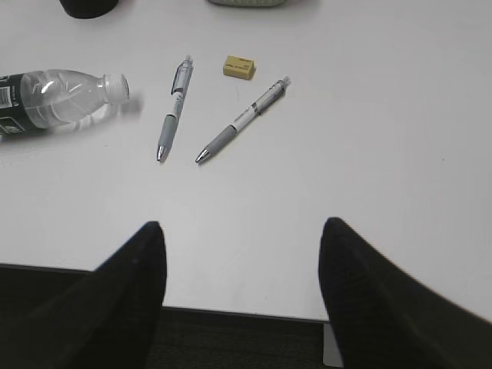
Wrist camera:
> Seen from the camera, which is farther off, the bottle near x=51, y=98 or the eraser?
The eraser
> I'd like the real length of the eraser, please. In cm, please.
Approximately 3.5 cm
